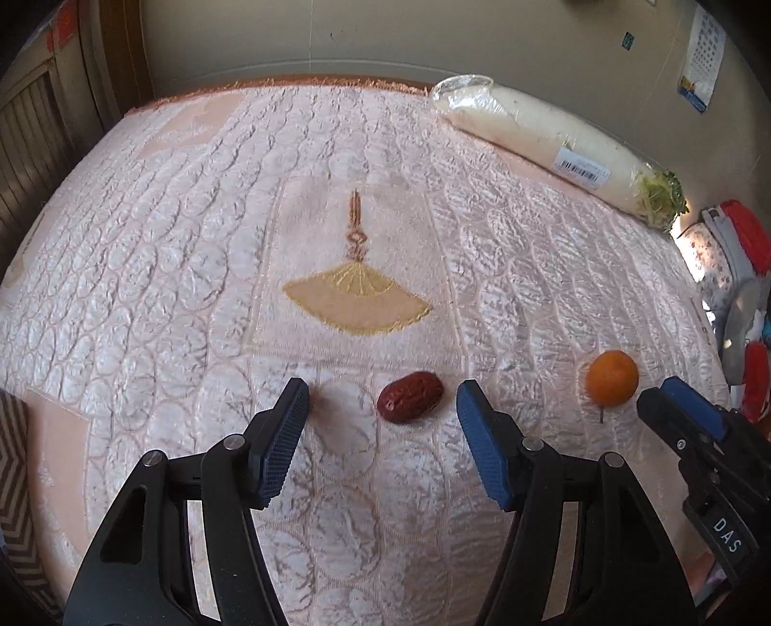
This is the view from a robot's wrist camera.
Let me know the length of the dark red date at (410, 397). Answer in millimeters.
30 mm
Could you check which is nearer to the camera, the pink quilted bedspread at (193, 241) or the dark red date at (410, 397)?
the dark red date
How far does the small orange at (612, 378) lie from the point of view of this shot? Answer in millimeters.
119 mm
